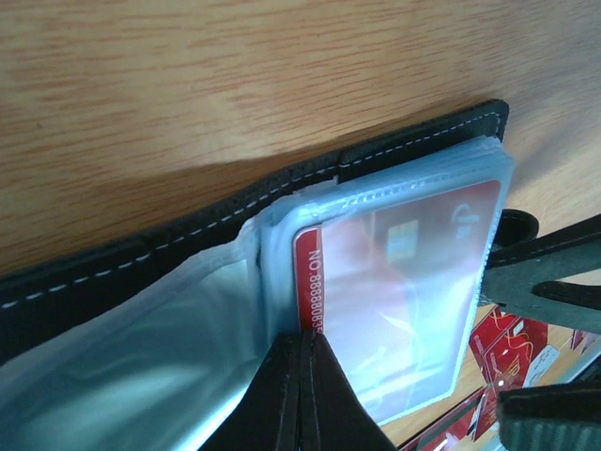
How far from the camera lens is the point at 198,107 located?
0.060 metres

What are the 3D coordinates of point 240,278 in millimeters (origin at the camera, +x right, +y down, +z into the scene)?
(-11, 11, 74)

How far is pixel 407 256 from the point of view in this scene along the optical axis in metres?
0.091

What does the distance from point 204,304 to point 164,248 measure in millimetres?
14

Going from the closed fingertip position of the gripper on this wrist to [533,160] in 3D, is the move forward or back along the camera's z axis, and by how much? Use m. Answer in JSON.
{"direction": "forward", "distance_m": 0.033}

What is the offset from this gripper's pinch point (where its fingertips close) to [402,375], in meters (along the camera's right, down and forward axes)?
(0.033, 0.015, 0.021)

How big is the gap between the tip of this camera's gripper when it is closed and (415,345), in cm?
3.9

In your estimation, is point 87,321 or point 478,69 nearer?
point 87,321

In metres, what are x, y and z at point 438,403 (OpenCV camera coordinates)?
(0.076, 0.098, 0.198)

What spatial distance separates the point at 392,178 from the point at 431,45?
3.0 cm

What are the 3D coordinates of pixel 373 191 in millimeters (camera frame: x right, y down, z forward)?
(16, -7, 78)

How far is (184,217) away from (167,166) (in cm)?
1.0

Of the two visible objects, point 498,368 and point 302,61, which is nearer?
point 302,61

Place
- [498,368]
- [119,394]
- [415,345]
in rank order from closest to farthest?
1. [119,394]
2. [415,345]
3. [498,368]

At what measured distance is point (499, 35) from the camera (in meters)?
0.090

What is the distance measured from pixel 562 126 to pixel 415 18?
88mm

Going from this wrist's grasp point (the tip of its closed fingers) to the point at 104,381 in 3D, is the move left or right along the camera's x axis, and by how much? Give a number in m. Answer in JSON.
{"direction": "left", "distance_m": 0.037}

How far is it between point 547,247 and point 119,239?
0.105 meters

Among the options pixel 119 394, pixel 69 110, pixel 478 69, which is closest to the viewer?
pixel 69 110

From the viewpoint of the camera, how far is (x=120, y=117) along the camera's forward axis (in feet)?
0.179

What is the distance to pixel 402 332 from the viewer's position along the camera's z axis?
106 mm

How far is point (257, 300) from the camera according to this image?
8.0 centimetres

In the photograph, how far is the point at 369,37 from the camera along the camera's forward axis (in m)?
0.071

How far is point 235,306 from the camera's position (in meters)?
0.076

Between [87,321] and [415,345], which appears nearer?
[87,321]

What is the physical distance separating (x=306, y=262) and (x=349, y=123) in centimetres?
3.1

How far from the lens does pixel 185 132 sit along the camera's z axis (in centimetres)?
6.1
